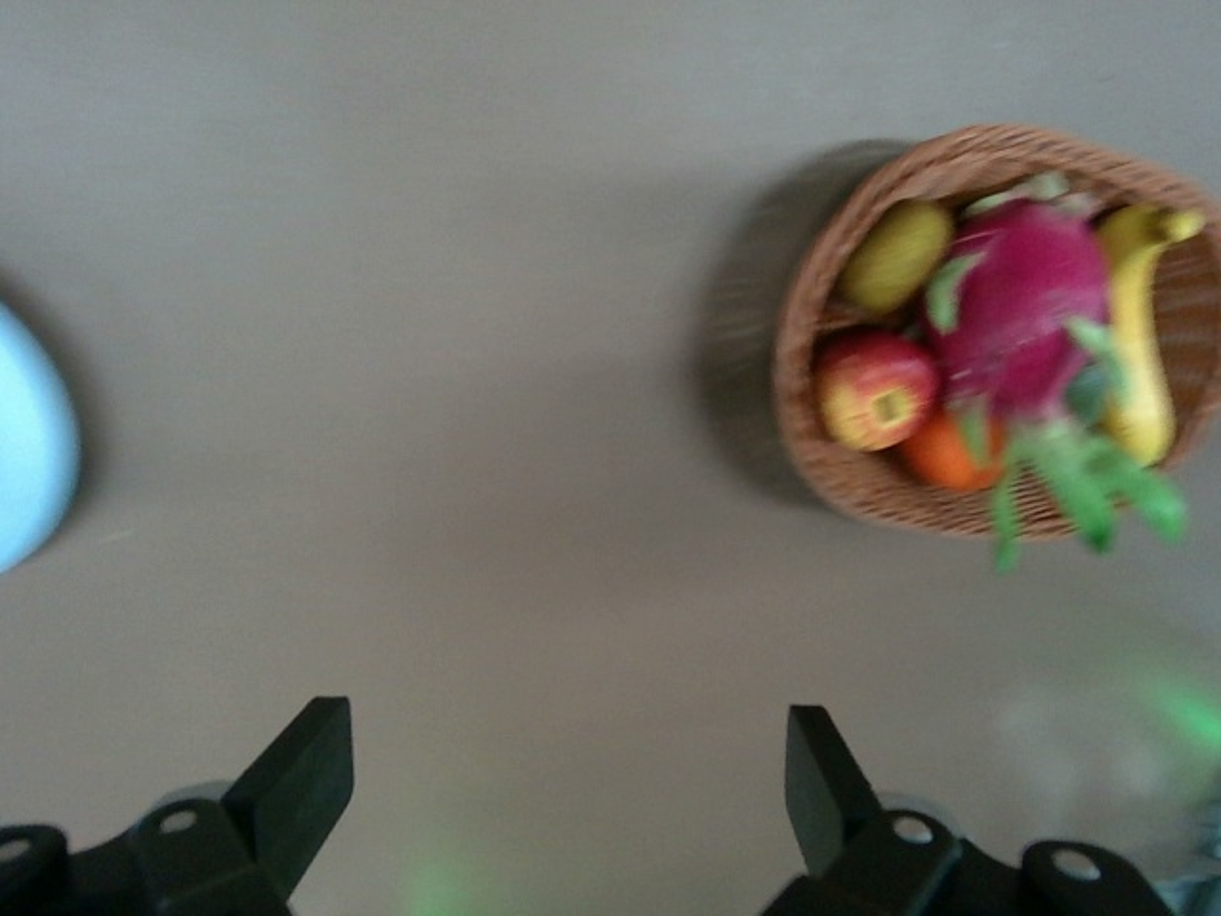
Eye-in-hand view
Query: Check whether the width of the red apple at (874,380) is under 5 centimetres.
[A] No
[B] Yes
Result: A
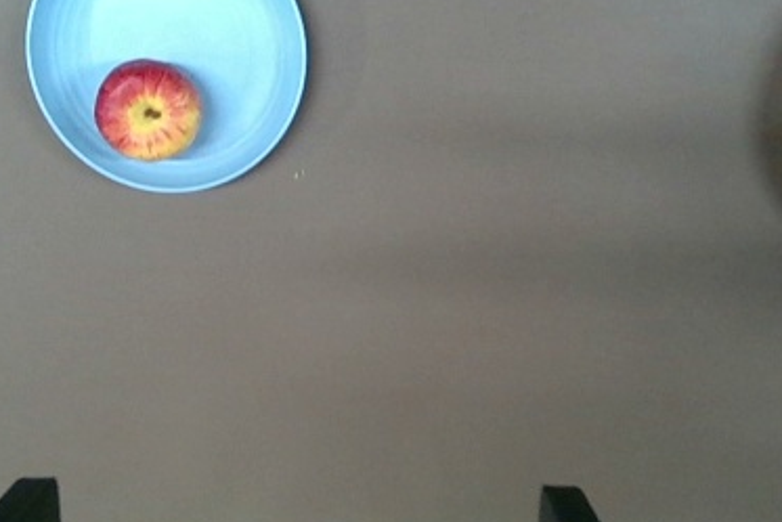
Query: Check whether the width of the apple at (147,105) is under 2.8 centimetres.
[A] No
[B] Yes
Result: A
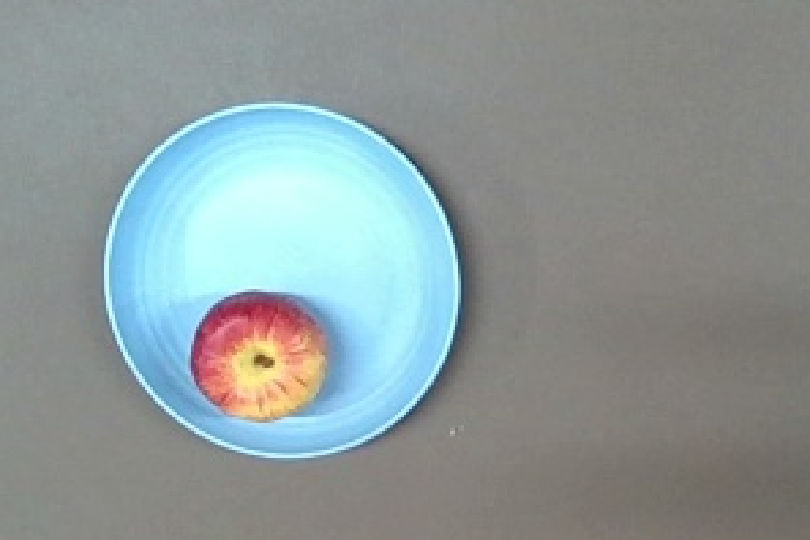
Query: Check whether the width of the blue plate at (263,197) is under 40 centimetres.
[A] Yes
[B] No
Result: A
